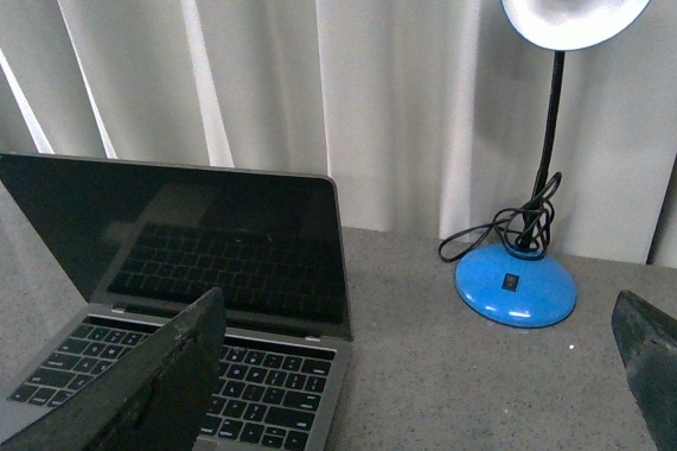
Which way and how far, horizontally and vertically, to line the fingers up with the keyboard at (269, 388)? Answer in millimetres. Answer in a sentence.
Before approaching the keyboard at (269, 388), the arm must first move 102mm left and 297mm down.

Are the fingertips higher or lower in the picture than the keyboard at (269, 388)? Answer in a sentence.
In the picture, the fingertips appear higher than the keyboard at (269, 388).

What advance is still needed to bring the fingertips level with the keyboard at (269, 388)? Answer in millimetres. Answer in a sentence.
The axial distance from the jaws to the keyboard at (269, 388) is 207mm.

